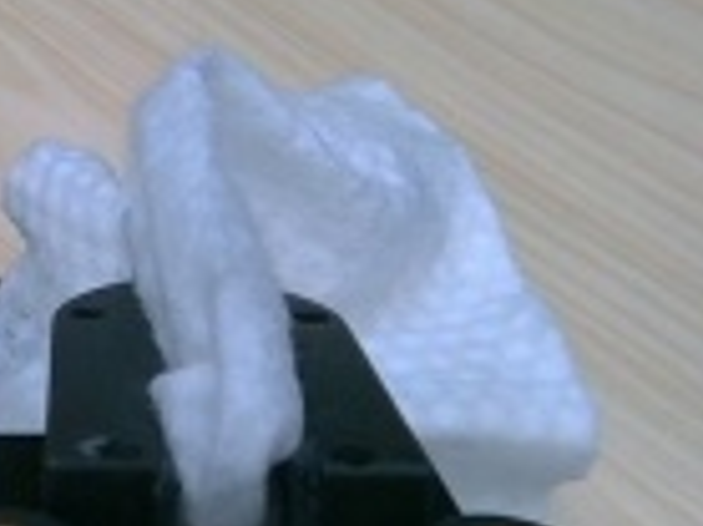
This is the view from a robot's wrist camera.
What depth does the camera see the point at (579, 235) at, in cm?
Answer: About 24.4 cm from the camera.
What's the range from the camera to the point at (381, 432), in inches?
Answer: 3.2 in from the camera.
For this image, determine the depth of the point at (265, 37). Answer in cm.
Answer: That's 26.7 cm.
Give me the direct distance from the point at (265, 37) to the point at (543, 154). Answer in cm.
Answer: About 6.9 cm.
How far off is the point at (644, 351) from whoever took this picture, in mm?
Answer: I'd estimate 227 mm.
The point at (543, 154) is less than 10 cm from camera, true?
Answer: no
